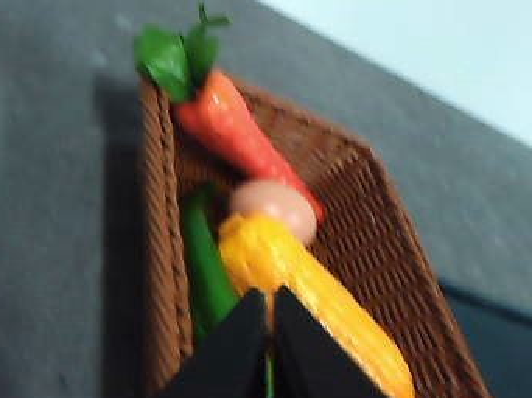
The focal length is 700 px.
Q1. Advance the TCP 200 mm along its approach direction: would it remain short of the brown woven basket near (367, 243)? Return a boolean.
A1. True

Q2. Could you tell me how far to the left or right the brown woven basket is from the fingers (millimeters)?
A2. right 64

